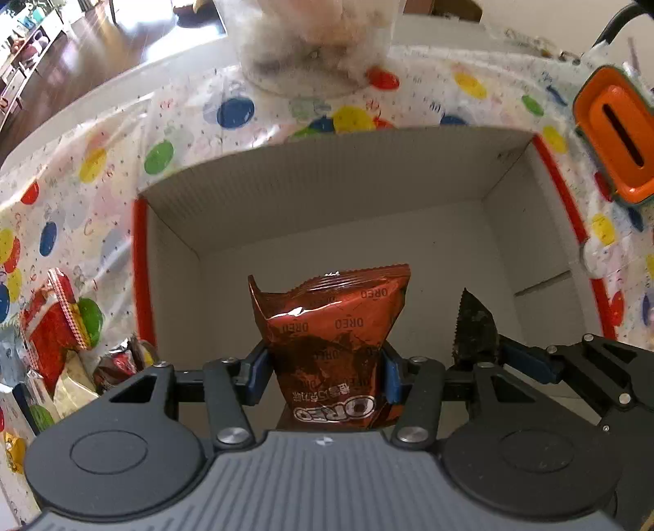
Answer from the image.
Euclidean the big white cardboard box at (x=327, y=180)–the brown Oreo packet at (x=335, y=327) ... 11.2 centimeters.
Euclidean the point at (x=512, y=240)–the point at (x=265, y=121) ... 26.9 centimeters.
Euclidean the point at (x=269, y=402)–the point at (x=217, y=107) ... 30.9 centimeters.
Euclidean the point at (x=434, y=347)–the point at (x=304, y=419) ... 14.6 centimeters.
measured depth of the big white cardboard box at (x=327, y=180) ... 19.5 centimeters.
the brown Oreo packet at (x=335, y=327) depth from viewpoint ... 11.9 centimeters.
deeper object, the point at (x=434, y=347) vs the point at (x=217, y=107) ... The point at (x=217, y=107).
